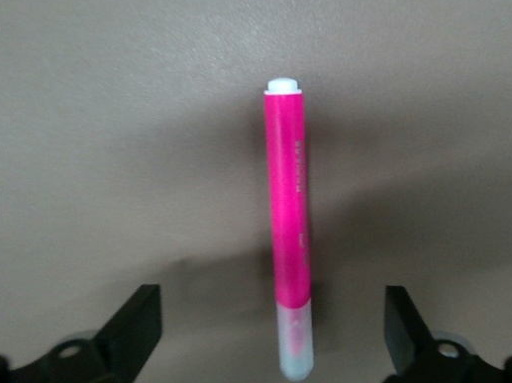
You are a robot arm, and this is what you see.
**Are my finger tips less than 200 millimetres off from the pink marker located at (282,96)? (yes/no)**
Yes.

